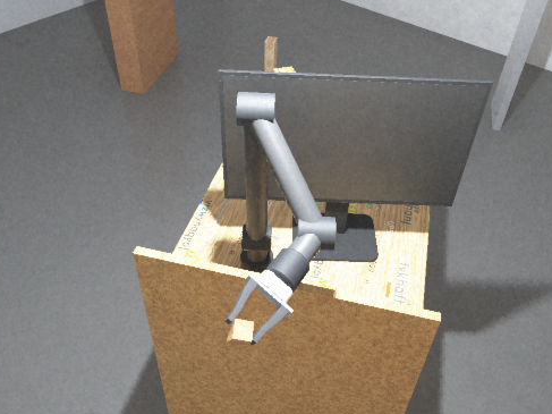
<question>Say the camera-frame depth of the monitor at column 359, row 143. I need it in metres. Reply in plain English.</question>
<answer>It's roughly 1.20 m from the lens.</answer>
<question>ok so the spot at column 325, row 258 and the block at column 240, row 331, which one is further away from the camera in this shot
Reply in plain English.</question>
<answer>The spot at column 325, row 258 is further.</answer>
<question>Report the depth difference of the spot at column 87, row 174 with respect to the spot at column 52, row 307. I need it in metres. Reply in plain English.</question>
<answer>By about 0.58 m.</answer>
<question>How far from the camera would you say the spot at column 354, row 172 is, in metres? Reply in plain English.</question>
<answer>Approximately 1.26 m.</answer>
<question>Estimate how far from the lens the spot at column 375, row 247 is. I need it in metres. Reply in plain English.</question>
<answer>That's 1.38 m.</answer>
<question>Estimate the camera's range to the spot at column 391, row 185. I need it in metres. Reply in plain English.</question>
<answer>The depth is 1.28 m.</answer>
